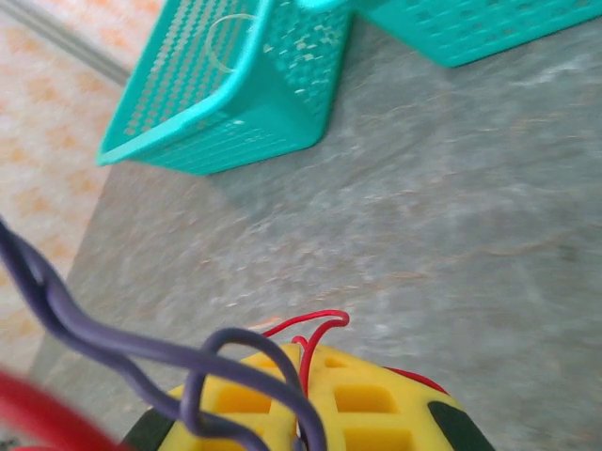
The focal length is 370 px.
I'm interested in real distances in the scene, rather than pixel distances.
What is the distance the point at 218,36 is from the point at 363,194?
1.147 feet

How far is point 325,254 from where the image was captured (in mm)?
257

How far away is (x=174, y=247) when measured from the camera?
41.5cm

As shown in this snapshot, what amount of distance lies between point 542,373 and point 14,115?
854 millimetres

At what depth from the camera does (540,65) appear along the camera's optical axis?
20.2 centimetres

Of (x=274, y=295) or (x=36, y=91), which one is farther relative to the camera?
(x=36, y=91)

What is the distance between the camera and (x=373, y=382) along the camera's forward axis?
0.071 metres

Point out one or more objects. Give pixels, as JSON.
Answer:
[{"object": "red cable", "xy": [324, 326]}, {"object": "purple cord", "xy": [86, 324]}, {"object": "cream-white cable", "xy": [227, 19]}]

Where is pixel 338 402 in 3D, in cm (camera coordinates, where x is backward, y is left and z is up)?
(-7.0, -0.6, -3.4)

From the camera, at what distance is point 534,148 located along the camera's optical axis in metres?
0.187

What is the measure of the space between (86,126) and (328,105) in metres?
0.661

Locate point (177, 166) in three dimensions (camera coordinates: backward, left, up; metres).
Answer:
(-0.390, 0.136, 0.059)

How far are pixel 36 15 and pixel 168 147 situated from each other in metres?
0.627

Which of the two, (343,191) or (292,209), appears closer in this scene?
(343,191)

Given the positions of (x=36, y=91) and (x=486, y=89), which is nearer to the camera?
(x=486, y=89)

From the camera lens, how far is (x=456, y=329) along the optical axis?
7.07 inches

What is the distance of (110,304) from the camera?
0.479m

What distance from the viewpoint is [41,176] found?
2.249 ft
